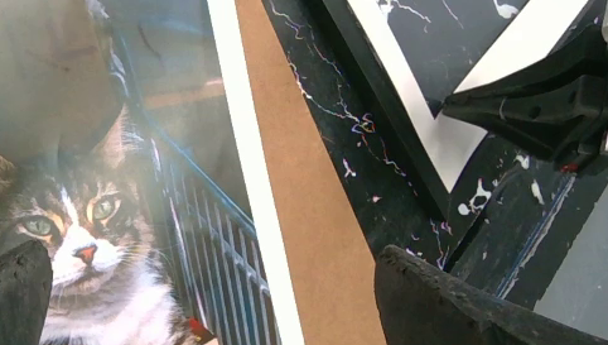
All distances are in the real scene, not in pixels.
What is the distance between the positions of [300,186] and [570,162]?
174 mm

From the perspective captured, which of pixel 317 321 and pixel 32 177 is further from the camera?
pixel 317 321

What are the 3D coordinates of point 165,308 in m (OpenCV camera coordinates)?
(-0.079, 0.078, 0.301)

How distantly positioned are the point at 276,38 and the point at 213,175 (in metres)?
0.094

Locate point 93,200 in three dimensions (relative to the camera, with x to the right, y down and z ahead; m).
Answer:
(-0.110, 0.014, 0.272)

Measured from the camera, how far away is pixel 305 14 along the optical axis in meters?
0.356

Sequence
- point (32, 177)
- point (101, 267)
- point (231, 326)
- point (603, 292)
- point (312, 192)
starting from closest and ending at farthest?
point (32, 177), point (101, 267), point (231, 326), point (312, 192), point (603, 292)

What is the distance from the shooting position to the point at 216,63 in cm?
31.4

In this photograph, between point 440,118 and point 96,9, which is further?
point 440,118

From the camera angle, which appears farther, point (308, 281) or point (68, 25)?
point (308, 281)

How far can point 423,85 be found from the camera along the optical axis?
0.428 meters

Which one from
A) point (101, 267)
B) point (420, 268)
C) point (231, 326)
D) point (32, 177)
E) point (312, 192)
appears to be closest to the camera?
point (420, 268)

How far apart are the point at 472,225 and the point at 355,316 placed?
0.474 ft

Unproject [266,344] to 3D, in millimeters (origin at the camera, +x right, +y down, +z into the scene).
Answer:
(-24, 110, 348)

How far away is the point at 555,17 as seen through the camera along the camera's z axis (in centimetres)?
52.9

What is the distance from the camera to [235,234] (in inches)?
12.93

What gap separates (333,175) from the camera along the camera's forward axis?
37.6cm

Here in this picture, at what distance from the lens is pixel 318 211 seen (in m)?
0.370

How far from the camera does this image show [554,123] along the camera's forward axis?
34.7cm

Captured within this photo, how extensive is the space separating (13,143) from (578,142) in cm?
32.0

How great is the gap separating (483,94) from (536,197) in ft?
0.611

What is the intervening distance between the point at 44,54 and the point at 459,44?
32.0 cm

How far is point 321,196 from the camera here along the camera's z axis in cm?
37.0
